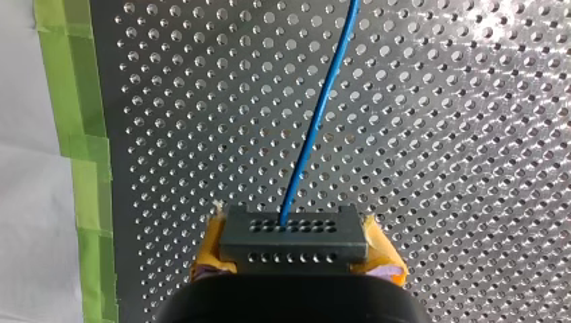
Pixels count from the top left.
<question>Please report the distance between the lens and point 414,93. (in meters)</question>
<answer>Roughly 0.358 m.</answer>
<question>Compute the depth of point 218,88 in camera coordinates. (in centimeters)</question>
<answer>Roughly 36.8 cm.</answer>
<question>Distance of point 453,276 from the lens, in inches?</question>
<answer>Roughly 17.0 in.</answer>
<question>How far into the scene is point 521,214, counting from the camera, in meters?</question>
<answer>Roughly 0.397 m.</answer>
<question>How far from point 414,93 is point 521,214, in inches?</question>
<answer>Roughly 6.5 in.</answer>
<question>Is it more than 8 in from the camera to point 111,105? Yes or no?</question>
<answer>Yes.</answer>
